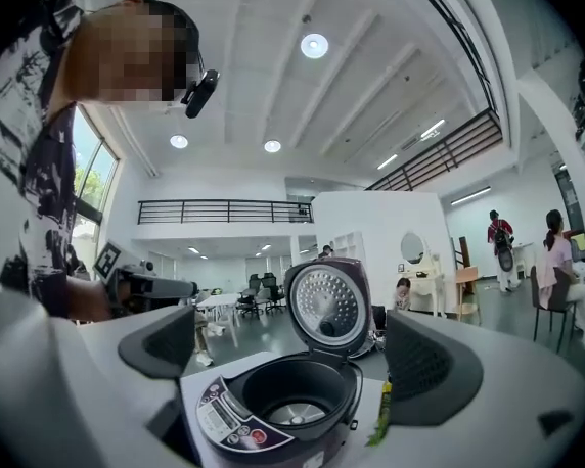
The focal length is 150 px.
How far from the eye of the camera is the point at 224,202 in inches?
196.24

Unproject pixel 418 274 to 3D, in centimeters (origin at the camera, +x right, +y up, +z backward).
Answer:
(210.0, -65.7, -212.1)

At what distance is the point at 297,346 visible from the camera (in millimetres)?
2002

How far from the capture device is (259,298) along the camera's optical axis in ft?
11.944

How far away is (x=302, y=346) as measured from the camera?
199.2 cm

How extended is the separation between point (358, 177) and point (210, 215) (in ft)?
23.803

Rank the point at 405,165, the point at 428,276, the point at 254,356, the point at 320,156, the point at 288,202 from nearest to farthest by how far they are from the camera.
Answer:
the point at 254,356 < the point at 428,276 < the point at 405,165 < the point at 288,202 < the point at 320,156

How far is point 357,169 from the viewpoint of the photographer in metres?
7.719

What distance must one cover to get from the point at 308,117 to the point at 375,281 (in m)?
5.693

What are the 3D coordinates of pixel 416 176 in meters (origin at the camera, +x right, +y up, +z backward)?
(3.586, 1.674, -3.649)

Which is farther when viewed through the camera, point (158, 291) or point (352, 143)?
point (352, 143)

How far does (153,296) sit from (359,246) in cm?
389.3

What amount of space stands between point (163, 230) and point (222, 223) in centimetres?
188.9

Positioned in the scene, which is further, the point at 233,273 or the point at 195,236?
the point at 233,273

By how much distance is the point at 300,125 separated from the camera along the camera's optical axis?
521.8 cm

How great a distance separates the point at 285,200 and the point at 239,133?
10.508 feet

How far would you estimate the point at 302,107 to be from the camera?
456.4cm

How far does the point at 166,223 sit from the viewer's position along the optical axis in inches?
154.20

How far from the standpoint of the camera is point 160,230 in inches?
149.92

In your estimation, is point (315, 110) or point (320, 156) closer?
point (315, 110)

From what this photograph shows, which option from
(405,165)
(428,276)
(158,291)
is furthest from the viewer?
(405,165)

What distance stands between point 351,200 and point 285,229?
7.795ft

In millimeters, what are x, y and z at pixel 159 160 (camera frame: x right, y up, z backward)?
(-5022, 2817, -4396)
